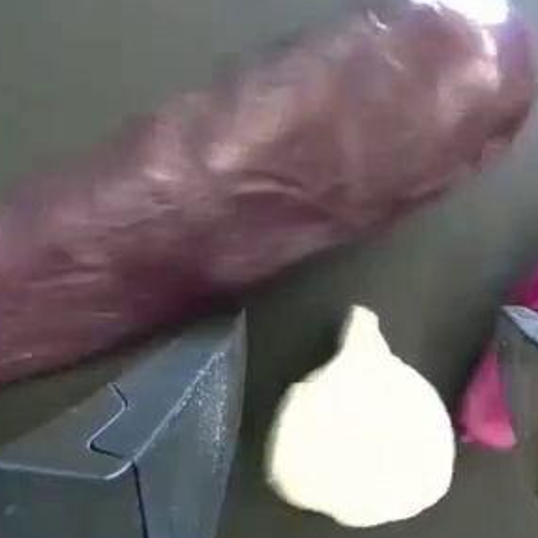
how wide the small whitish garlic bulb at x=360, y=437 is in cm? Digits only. 3.5
